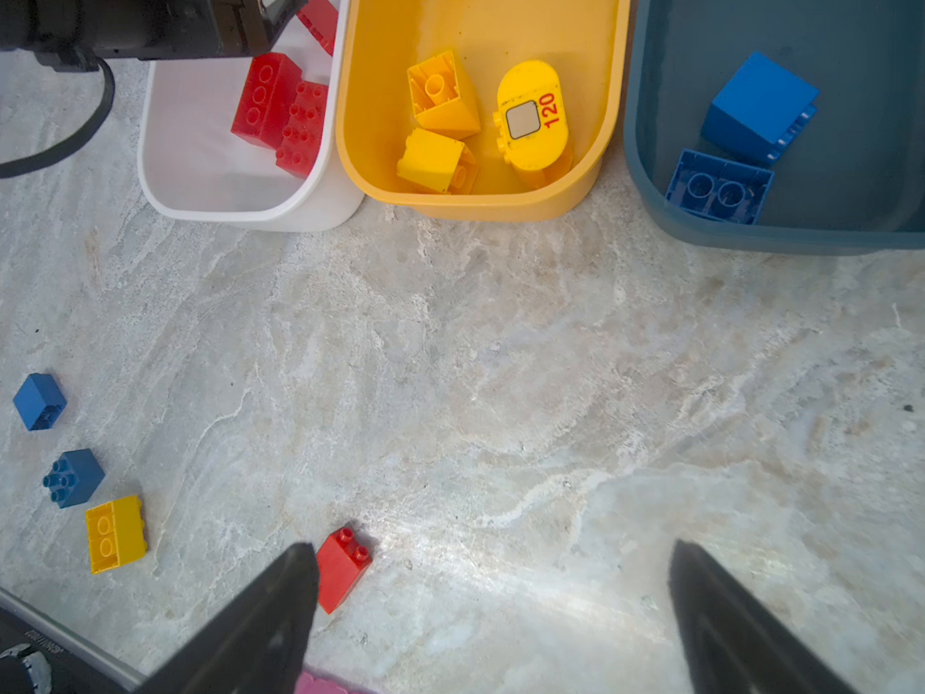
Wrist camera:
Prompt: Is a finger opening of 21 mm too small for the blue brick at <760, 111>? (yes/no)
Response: Yes.

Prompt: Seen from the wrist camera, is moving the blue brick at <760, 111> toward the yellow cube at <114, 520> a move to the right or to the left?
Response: left

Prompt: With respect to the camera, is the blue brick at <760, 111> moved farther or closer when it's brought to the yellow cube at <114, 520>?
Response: farther

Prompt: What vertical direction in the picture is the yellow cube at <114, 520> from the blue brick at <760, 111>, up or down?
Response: down

